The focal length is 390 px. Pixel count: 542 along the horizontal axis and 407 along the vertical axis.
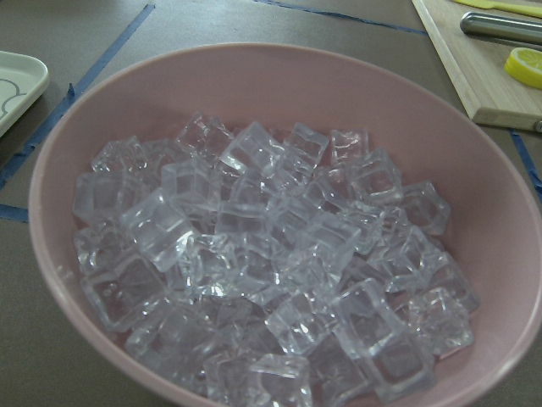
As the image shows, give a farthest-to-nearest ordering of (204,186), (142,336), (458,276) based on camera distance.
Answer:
(204,186) → (458,276) → (142,336)

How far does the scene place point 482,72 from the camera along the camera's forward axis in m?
0.421

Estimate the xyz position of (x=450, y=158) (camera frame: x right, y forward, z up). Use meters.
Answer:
(0.095, 0.209, 0.025)

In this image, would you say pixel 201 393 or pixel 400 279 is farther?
pixel 400 279

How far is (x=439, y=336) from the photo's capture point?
0.161 m

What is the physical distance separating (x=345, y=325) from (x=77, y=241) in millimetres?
111

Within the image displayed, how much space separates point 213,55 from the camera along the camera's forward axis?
0.218m

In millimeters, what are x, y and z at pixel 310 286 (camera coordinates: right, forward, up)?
(17, 168, -34)

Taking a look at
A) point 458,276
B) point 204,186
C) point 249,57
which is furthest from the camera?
point 249,57

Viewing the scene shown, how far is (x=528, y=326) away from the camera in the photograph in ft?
0.447

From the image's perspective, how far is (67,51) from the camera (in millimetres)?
369

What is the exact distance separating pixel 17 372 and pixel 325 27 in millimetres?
457

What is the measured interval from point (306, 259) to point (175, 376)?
0.239ft

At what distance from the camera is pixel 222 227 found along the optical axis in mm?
187

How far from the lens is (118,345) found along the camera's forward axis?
5.31 inches

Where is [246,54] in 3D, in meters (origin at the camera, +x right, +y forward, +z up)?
(-0.014, 0.224, 0.086)

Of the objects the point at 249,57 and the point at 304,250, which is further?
the point at 249,57

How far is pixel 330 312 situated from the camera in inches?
6.29

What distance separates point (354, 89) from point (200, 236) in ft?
0.420

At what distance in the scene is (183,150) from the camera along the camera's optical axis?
21.3 centimetres

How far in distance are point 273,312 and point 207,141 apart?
0.356ft

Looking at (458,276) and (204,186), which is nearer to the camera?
(458,276)

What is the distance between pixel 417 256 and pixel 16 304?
0.669ft
